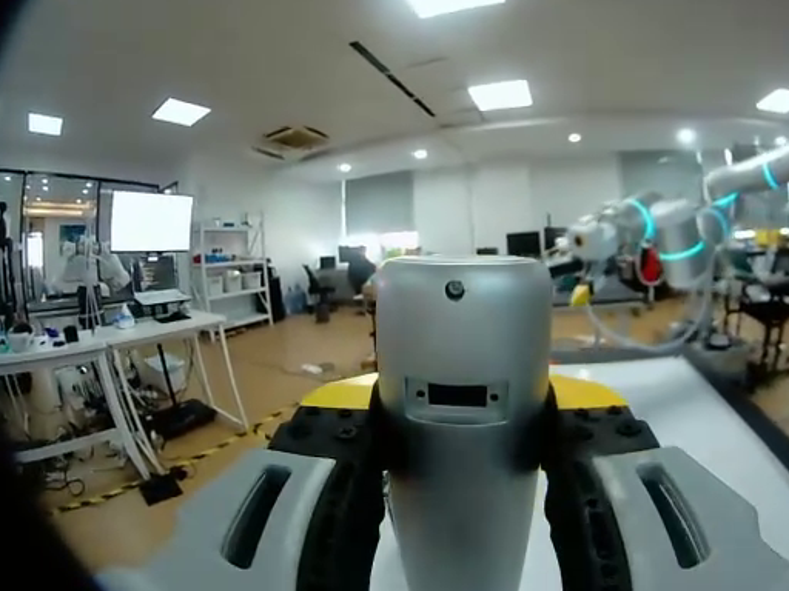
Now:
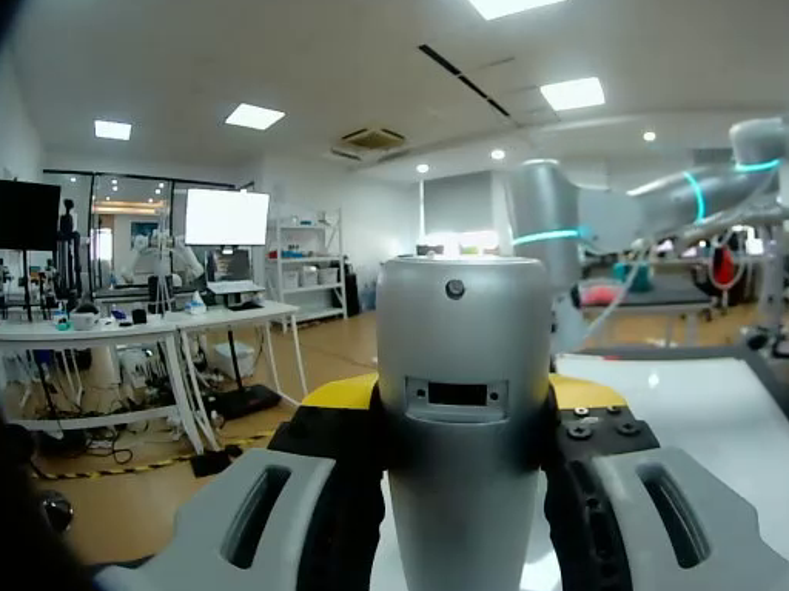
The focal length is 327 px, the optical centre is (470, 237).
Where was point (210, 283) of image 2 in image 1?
[137, 294]
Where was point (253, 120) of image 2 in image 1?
[180, 116]
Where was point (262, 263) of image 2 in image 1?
[187, 270]
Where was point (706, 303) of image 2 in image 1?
[638, 301]
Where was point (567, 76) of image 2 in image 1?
[497, 78]
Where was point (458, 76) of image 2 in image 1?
[386, 74]
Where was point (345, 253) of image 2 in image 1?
[268, 255]
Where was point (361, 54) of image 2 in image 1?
[291, 49]
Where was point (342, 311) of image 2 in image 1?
[268, 317]
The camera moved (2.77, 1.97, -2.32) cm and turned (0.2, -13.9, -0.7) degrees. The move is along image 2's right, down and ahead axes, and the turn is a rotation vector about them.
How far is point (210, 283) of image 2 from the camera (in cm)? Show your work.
Match in image 1: (137, 294)
Lens distortion: too large to triangulate
Estimated depth ≈ 156.9 cm
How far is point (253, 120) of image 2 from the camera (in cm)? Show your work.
Match in image 1: (180, 116)
Lens distortion: too large to triangulate
Estimated depth ≈ 297.9 cm
